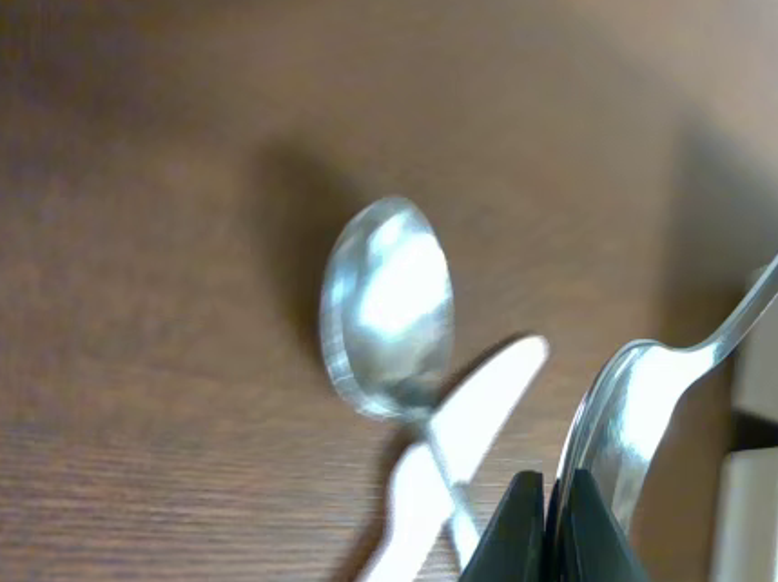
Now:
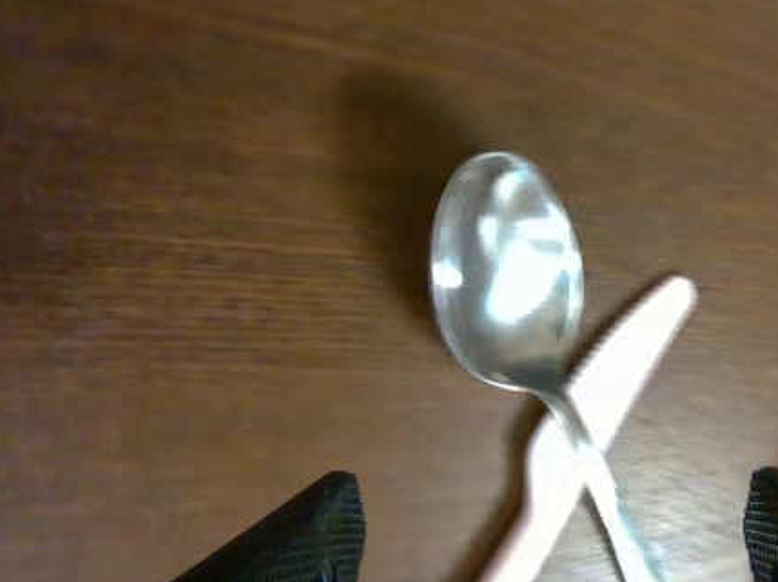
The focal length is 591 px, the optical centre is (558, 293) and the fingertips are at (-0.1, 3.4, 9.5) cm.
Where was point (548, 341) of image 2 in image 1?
[421, 366]
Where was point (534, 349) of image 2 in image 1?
[408, 371]
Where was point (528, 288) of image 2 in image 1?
[409, 304]
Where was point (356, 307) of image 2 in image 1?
[250, 329]
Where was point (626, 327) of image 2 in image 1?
[487, 372]
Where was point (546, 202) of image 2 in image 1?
[430, 237]
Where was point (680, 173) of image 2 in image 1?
[532, 255]
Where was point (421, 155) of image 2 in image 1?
[322, 215]
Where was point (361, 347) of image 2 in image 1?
[250, 365]
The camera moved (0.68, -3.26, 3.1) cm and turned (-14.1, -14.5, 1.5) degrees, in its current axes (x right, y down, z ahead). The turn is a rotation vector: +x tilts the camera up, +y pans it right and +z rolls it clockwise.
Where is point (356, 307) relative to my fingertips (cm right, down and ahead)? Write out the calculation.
In image 1: (250, 329)
Lens distortion: small
Without the rotation = (250, 329) rotated by (14.1, 14.5, -1.5) degrees = (418, 191)
Disparity in y = 191 - 307 = -116 px
Pixels from centre = 191 - 293 = -102 px
Depth = (focal length * move down - pixels from centre * move ahead) / disparity = (591 * (-3.26) - (-102) * 3.1) / (-116) = (-1926.66 - (-316.2)) / (-116) = -1610.46 / (-116) = 13.9 cm
Right of the camera = (x - centre x) * depth / focal length = (356 - 558) * 13.9 / 591 = -4.8 cm
Down from the camera = (y - centre y) * depth / focal length = (307 - 293) * 13.9 / 591 = 0.3 cm
Offset = (right, down, depth) - fingertips = (-4.8, 0.3, 13.9) - (-0.1, 3.4, 9.5) = (-4.7, -3.1, 4.4) cm
Is that point where the fingertips would close? no
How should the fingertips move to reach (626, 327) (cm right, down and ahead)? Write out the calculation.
In image 1: (487, 372)
Lens distortion: small
Without the rotation = (487, 372) rotated by (14.1, 14.5, -1.5) degrees = (638, 225)
Disparity in y = 225 - 327 = -102 px
Pixels from centre = 225 - 293 = -68 px
Depth = (focal length * move down - pixels from centre * move ahead) / disparity = (591 * (-3.26) - (-68) * 3.1) / (-102) = (-1926.66 - (-210.8)) / (-102) = -1715.86 / (-102) = 16.8 cm
Right of the camera = (x - centre x) * depth / focal length = (626 - 558) * 16.8 / 591 = 1.9 cm
Down from the camera = (y - centre y) * depth / focal length = (327 - 293) * 16.8 / 591 = 1.0 cm
Offset = (right, down, depth) - fingertips = (1.9, 1.0, 16.8) - (-0.1, 3.4, 9.5) = (2.0, -2.4, 7.3) cm
Is that point where the fingertips would close? no
